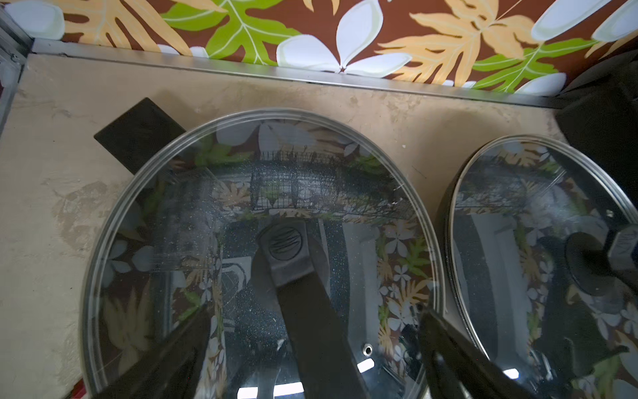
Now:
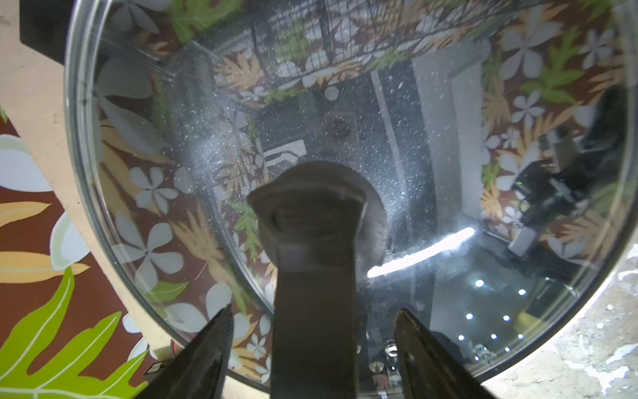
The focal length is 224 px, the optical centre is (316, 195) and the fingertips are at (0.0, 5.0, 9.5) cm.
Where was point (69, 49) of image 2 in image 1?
[147, 164]
